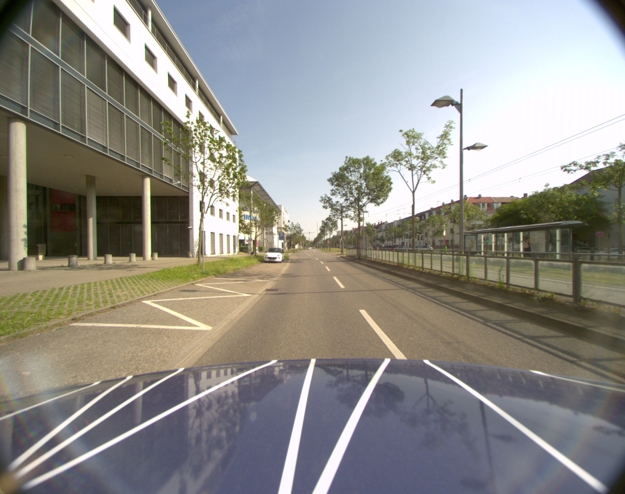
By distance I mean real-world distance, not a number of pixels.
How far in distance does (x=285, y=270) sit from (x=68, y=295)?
10842 millimetres

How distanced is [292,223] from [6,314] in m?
60.0

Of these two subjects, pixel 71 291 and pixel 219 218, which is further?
pixel 219 218

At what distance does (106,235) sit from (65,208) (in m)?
7.03

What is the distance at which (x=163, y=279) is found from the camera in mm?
9560

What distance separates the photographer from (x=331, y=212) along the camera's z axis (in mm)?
25406

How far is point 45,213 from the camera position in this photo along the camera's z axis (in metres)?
25.3

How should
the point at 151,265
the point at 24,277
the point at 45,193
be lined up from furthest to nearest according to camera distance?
1. the point at 45,193
2. the point at 151,265
3. the point at 24,277

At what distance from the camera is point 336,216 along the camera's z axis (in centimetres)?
2738

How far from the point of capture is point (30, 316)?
4.69 meters

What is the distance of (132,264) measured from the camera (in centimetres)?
1581

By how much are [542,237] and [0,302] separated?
2719cm

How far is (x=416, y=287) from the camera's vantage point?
8418mm

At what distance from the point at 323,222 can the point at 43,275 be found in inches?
2241

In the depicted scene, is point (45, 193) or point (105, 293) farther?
point (45, 193)

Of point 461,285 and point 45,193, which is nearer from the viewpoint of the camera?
point 461,285

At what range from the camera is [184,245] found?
2542cm

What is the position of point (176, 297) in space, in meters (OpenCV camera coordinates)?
(-4.56, 1.59, 7.31)

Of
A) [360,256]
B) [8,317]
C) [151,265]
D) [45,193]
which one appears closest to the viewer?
[8,317]

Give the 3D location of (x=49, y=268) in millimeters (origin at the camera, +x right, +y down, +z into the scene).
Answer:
(-15090, 1087, 12525)

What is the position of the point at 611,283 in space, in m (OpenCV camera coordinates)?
(11.44, 1.29, 8.43)

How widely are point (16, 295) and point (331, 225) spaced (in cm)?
6007

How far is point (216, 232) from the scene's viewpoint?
29.4 meters
